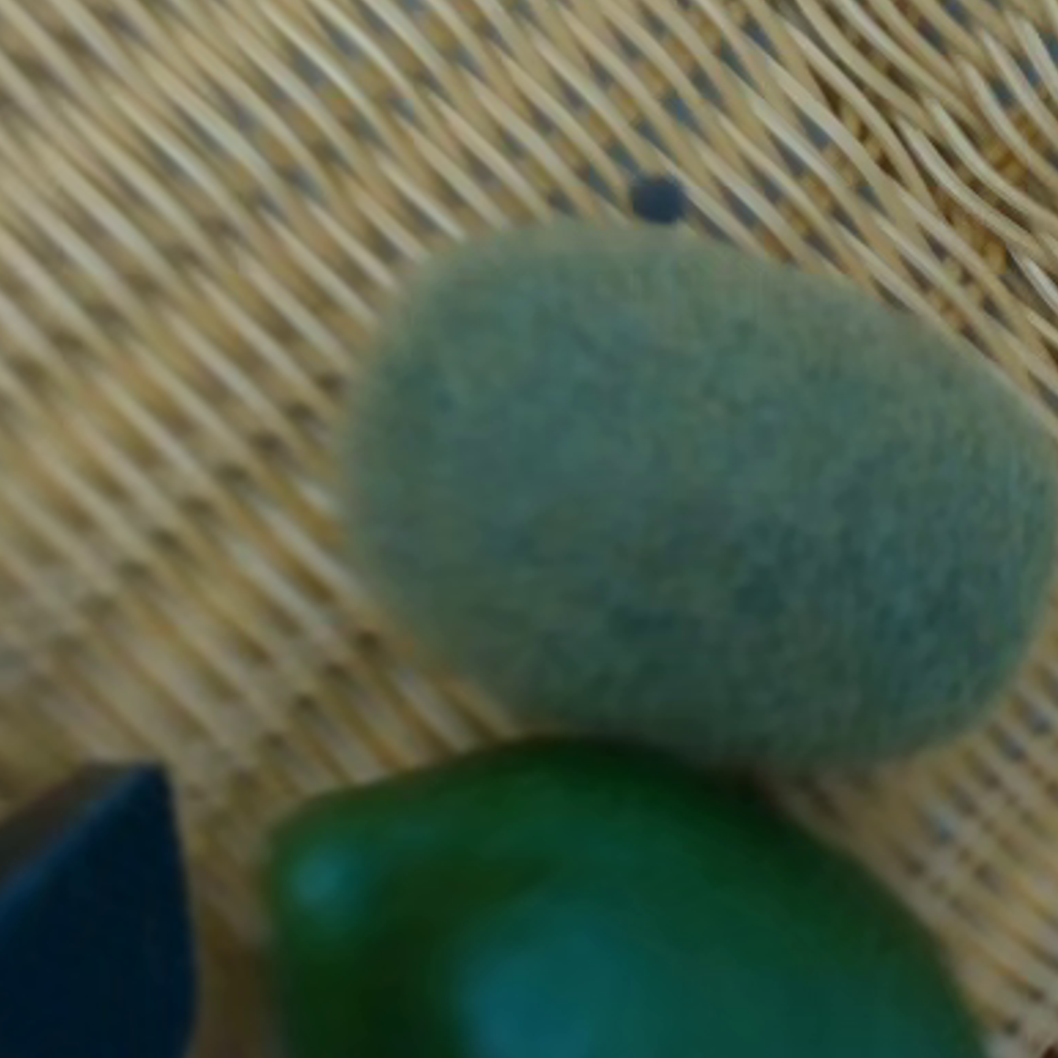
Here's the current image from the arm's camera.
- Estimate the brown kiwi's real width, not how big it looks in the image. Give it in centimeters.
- Around 5.1 centimetres
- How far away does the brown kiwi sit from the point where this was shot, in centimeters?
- Around 15.6 centimetres
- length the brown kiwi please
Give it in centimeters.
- Around 7.2 centimetres
